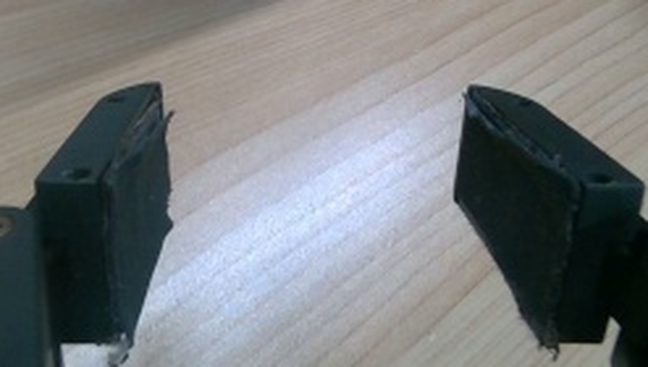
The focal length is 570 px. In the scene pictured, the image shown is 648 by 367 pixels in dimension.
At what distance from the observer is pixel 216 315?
149mm

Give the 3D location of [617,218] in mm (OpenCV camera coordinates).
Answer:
(39, 4, 79)

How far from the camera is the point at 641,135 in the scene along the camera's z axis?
0.717 feet

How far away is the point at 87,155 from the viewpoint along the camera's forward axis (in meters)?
0.08

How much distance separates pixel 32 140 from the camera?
0.16 meters

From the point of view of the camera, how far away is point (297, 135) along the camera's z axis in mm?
183

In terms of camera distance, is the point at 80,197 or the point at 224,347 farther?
the point at 224,347

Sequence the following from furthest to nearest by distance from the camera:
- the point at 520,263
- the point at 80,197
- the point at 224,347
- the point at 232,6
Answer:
1. the point at 232,6
2. the point at 224,347
3. the point at 520,263
4. the point at 80,197

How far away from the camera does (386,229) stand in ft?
0.57

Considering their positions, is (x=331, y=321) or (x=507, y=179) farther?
(x=331, y=321)

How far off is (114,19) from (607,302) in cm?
17.0

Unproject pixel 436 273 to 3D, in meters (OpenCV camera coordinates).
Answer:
(0.032, 0.026, 0.171)

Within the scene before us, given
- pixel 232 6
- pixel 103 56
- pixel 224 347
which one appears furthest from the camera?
pixel 232 6

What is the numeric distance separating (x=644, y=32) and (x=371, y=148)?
14.8 cm

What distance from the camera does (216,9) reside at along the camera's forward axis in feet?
0.66

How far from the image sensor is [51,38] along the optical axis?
179mm

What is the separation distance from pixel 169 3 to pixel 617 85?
17.5 cm

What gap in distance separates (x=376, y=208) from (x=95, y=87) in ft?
0.31

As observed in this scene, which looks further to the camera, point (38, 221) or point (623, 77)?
point (623, 77)

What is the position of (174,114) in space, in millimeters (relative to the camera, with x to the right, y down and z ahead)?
(-47, -22, 175)

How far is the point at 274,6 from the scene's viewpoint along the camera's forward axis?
0.683ft

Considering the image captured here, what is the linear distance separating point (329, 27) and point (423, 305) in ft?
0.35

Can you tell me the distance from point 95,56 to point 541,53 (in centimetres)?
16.9
